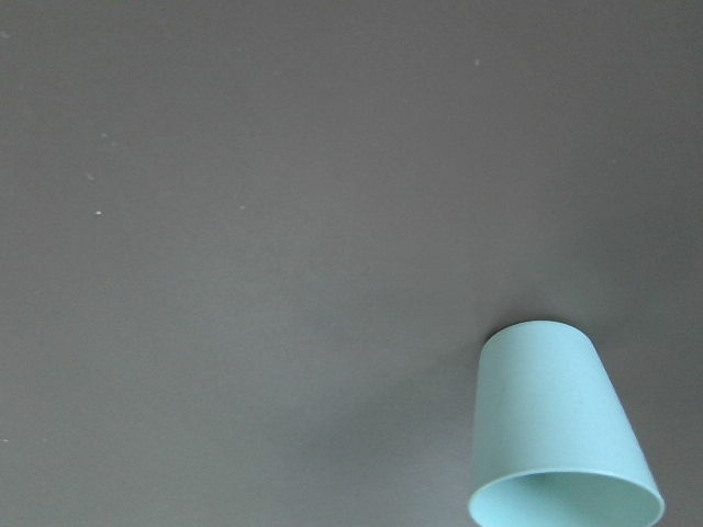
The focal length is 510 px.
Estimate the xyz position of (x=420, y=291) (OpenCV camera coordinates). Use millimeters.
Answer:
(34, 13, 257)

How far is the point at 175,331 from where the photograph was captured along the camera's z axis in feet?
0.987

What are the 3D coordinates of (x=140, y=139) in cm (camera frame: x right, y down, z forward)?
(-8.9, -5.3, 21.5)

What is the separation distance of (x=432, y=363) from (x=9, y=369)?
288 millimetres

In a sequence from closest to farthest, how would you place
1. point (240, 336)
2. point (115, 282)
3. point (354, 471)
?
point (115, 282)
point (240, 336)
point (354, 471)

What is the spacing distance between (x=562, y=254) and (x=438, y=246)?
0.183 feet

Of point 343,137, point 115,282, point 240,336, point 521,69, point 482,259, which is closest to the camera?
point 521,69

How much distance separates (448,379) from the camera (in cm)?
30.4

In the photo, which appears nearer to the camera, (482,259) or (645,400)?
(482,259)

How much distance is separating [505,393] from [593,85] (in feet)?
0.440

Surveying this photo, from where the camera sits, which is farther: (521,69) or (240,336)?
(240,336)

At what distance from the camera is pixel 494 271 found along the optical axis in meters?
0.244

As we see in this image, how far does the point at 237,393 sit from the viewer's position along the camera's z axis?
339mm

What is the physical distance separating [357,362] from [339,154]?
5.50 inches

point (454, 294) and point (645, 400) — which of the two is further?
point (645, 400)

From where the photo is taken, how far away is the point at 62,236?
0.258 m

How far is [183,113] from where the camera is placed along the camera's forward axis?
0.672 ft

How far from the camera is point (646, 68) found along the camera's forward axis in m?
0.174

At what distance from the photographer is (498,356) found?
256mm

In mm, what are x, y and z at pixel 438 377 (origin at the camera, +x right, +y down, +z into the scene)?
(52, 66, 304)

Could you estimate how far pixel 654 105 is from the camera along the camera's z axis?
0.597 feet

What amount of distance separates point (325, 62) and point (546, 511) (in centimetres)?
22.8

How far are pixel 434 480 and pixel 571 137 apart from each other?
293mm
